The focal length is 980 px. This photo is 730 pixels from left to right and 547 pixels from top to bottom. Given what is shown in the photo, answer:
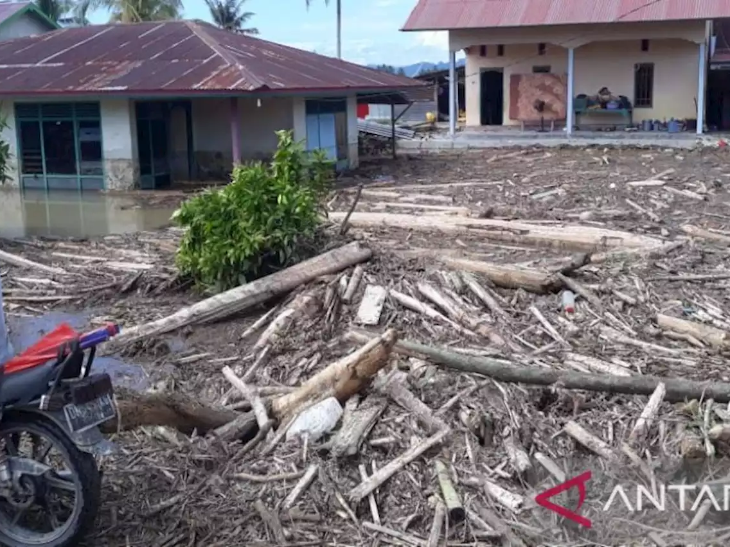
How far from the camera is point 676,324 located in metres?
8.68

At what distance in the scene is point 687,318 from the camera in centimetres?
894

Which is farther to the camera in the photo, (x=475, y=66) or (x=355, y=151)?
(x=475, y=66)

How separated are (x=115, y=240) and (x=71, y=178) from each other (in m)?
11.2

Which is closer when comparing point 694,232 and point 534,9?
point 694,232

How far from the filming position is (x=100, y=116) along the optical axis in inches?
978

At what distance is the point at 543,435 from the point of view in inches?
247

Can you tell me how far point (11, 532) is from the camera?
5319 millimetres

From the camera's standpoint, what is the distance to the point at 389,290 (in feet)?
30.9

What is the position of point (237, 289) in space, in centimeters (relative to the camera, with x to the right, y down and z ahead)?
(-130, 17, 995)

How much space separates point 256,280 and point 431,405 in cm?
430

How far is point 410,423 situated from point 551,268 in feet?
14.2

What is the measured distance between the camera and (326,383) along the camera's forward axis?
666 cm

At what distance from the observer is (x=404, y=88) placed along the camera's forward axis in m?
26.9

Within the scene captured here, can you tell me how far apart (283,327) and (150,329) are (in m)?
1.30

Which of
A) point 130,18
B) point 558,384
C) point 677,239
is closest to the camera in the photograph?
point 558,384

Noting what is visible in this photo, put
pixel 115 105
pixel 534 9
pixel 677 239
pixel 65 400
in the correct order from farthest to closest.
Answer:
pixel 534 9 → pixel 115 105 → pixel 677 239 → pixel 65 400

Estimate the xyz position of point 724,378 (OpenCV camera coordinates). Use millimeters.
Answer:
(2717, 794, 7359)

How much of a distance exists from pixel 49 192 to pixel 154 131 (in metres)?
3.11

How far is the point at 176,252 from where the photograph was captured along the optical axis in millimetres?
12330

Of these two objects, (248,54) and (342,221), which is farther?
(248,54)

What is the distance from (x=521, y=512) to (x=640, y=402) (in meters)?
1.73

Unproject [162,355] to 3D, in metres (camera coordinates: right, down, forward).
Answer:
(-1.86, 0.75, 8.98)
